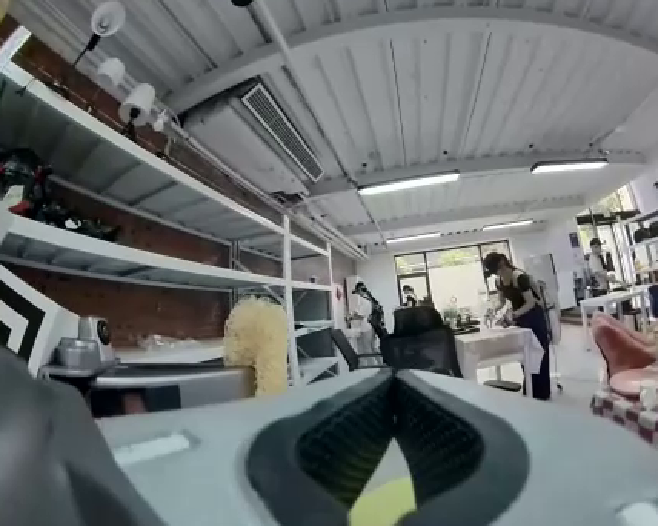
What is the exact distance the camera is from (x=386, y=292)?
15.273 feet

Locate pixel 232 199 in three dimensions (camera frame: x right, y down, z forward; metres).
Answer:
(-1.016, -0.646, 2.401)

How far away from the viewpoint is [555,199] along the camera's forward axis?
322.1 centimetres

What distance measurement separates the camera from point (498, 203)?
3753mm

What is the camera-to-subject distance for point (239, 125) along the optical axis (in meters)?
1.674

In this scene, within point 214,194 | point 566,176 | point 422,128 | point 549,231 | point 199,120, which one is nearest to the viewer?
point 214,194

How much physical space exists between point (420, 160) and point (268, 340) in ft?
10.085

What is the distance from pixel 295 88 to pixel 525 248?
5.071 meters

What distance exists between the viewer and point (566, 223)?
136.86 inches

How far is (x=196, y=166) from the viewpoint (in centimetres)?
194.6

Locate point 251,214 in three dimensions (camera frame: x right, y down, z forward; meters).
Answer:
(-0.543, -0.327, 1.618)

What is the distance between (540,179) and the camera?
8.732 ft

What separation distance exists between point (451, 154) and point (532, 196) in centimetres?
254.4

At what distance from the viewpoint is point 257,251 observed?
8.698 ft

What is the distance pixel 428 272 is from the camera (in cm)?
440.7

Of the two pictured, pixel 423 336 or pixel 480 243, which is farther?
pixel 480 243

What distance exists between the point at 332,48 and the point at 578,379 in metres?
3.791

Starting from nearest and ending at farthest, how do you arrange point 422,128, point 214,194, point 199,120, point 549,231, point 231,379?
point 231,379 → point 214,194 → point 199,120 → point 422,128 → point 549,231

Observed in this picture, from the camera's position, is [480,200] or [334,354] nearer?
[334,354]

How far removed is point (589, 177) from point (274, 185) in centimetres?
514.2

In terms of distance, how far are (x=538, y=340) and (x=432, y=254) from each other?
3.129 metres

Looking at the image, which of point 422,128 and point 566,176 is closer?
point 422,128

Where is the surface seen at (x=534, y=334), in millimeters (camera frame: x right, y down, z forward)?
(1690, 647, 1429)
